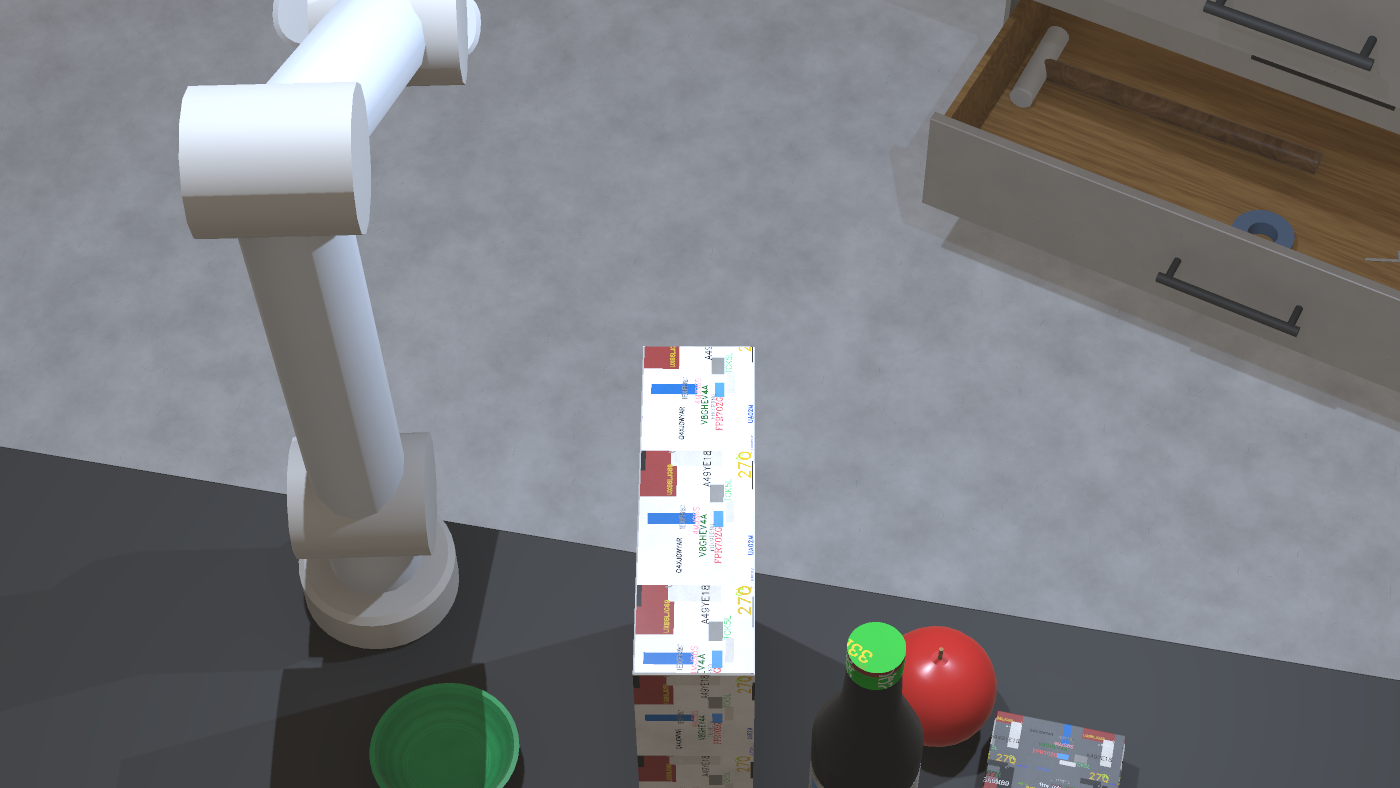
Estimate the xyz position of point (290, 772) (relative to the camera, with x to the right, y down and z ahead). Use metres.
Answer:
(-0.244, 0.225, 1.456)

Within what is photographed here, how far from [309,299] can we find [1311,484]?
162.8 cm

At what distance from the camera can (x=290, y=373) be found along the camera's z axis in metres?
1.288

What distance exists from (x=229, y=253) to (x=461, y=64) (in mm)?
1528

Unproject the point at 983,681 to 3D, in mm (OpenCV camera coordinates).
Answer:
(165, 168, 1426)

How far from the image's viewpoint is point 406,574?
148.8 cm

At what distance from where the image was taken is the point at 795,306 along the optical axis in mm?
2752

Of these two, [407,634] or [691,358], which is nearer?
[691,358]

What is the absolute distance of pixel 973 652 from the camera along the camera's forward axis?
1432mm

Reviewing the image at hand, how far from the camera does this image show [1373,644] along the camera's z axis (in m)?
2.485

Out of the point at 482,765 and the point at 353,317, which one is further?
the point at 482,765

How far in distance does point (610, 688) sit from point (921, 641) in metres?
0.195

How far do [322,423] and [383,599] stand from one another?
0.195m

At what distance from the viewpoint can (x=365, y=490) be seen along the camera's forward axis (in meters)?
1.393

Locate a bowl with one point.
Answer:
(445, 740)

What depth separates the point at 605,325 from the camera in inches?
107.80

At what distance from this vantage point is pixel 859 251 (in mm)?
2799

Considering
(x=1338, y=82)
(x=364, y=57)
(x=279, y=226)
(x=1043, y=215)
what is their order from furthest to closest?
1. (x=1043, y=215)
2. (x=1338, y=82)
3. (x=364, y=57)
4. (x=279, y=226)
